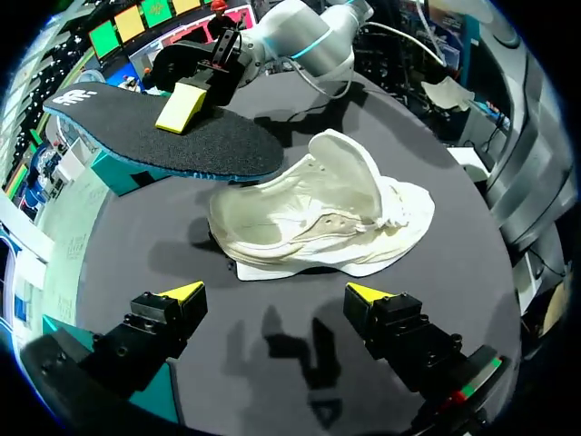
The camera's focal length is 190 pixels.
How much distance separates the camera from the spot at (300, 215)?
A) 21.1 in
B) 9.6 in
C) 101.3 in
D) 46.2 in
B
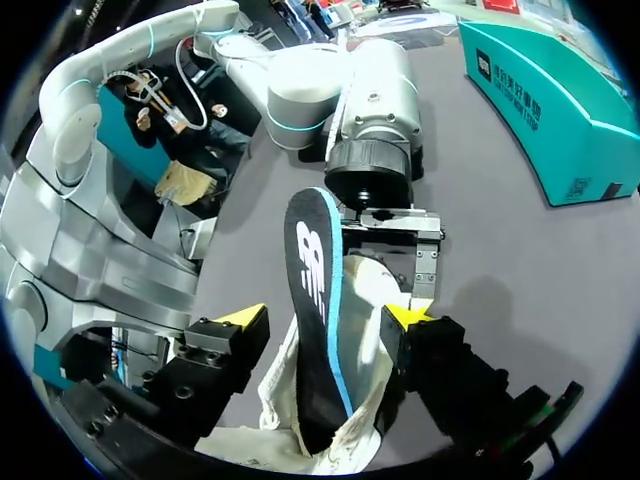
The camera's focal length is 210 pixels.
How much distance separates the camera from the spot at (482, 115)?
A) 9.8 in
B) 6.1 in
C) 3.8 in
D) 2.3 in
A
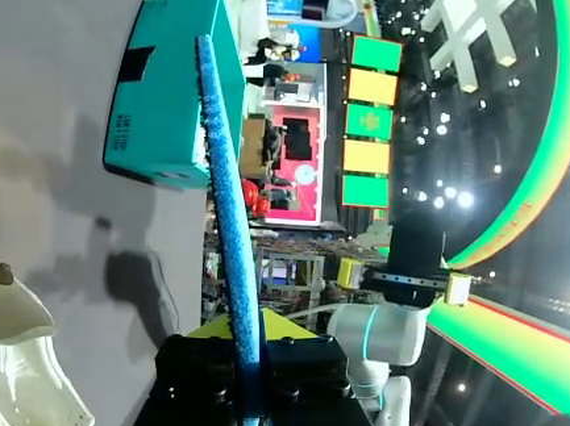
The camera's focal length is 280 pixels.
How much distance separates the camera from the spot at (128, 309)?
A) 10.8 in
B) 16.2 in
B
